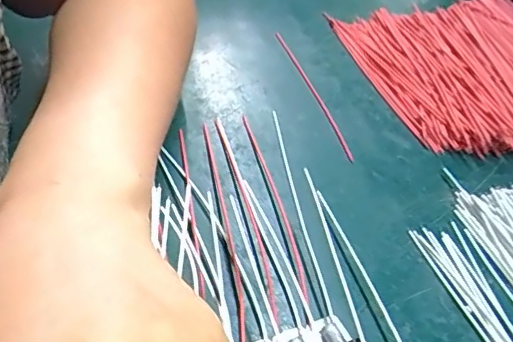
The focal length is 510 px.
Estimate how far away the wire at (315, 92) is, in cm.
33.0
